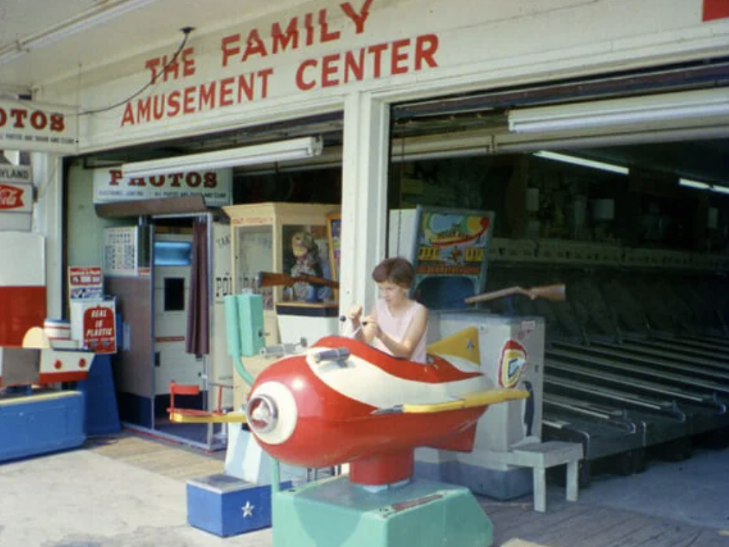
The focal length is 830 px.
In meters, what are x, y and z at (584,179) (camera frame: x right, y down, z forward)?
(2.85, -1.21, 10.71)

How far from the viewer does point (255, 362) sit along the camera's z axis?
557 cm

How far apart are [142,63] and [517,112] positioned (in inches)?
139

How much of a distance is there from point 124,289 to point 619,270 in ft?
20.4

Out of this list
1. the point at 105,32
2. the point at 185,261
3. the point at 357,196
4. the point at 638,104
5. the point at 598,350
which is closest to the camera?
the point at 638,104

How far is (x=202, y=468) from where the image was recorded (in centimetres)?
629

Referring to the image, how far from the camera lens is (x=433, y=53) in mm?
4672

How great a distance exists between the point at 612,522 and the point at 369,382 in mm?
2141

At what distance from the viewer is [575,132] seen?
18.6 ft

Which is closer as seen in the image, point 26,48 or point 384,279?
point 384,279

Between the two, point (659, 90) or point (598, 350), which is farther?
point (598, 350)

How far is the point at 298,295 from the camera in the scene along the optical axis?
627 cm

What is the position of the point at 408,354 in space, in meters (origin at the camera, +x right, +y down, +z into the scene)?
(0.23, 0.42, 4.28)

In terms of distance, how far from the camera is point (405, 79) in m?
4.79

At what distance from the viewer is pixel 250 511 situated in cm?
484

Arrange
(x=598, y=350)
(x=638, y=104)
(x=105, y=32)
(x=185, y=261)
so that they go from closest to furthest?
(x=638, y=104) → (x=105, y=32) → (x=185, y=261) → (x=598, y=350)

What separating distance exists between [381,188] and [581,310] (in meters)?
5.85

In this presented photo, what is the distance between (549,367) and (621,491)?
2.39 m

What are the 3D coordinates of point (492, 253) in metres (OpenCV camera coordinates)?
(1.31, -0.20, 8.46)

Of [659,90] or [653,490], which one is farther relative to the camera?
[653,490]

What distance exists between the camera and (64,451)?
22.4 ft

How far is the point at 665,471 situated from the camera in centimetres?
634

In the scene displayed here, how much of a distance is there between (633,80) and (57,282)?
18.6ft
